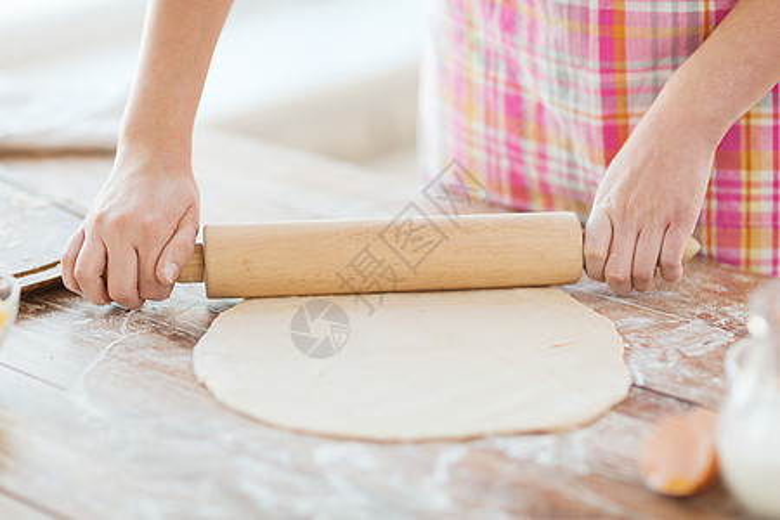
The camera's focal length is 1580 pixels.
What is the true 3D distance from the brown egg at (682, 453) to the flour dusted dough at (420, 366)?
1: 29 cm
2: 19 cm
2: 19 cm
Tell me how far into the scene the surface at (184, 253) sits, measured from the camera.
1: 226 cm
2: 112 cm
2: 112 cm
Let me check the distance from the wooden rolling pin at (392, 255) to the surface at (184, 253).
1: 15 cm
2: 8 cm
1: 15 cm
Please report the distance between the lens and the brown egg.
1: 92 cm
2: 351 cm
3: 224 cm
4: 143 cm
1: 92 cm
Which of the surface at (144, 390) or the surface at (593, 106) is the shorter distance from the camera?
1: the surface at (593, 106)
2: the surface at (144, 390)
2: the surface at (144, 390)
